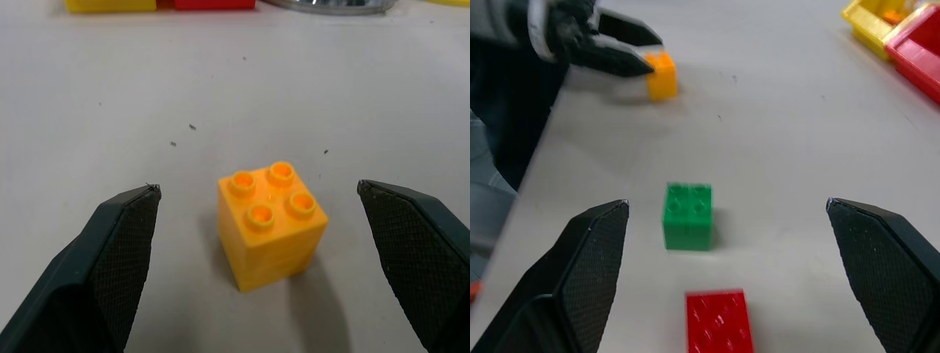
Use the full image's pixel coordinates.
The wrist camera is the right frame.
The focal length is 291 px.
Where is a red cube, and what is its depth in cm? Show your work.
Pixel: (718, 322)
Endpoints: (686, 322), (749, 320)
Size in pixels = √((749 − 686)² + (322 − 320)²) = 63 px
Real size ≈ 3.1 cm
Distance from the camera = focal length × real size ÷ size in pixels = 291 × 3.1 ÷ 63 = 14.3 cm
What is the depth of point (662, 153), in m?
0.257
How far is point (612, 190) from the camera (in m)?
0.227
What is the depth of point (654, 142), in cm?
26.7
